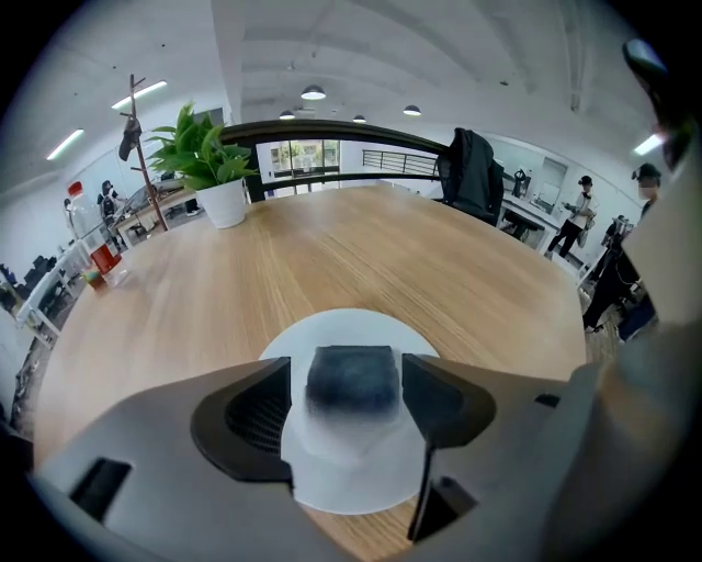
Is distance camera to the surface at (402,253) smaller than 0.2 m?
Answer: Nope.
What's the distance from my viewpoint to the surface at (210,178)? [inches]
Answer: About 10.6 in from the camera.
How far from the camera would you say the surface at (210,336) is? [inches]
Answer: I'd say 5.8 in.
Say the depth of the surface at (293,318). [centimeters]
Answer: Looks like 17.4 cm.
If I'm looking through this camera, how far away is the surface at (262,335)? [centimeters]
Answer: It's roughly 15.6 cm from the lens.
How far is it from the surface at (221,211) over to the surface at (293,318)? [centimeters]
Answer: I'd say 34.5 cm.
